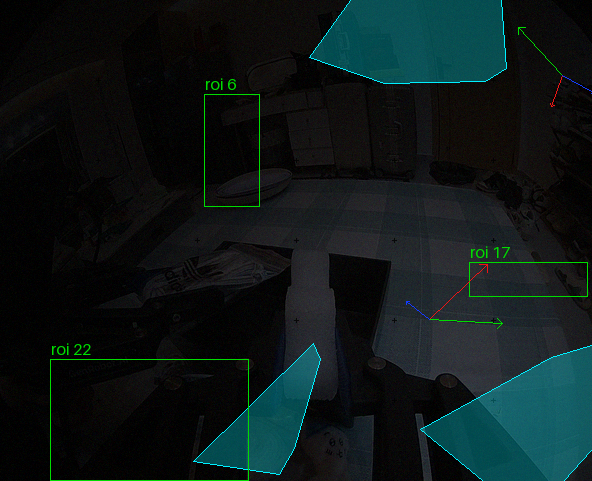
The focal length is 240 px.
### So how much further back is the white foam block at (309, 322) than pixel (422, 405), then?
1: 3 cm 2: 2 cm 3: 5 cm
3

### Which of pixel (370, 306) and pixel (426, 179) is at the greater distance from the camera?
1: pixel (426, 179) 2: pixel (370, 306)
1

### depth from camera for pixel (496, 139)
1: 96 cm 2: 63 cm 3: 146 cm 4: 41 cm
3

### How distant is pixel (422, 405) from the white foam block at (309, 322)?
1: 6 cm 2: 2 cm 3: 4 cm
1

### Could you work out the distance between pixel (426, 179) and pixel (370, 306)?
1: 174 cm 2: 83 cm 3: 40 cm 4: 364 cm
1

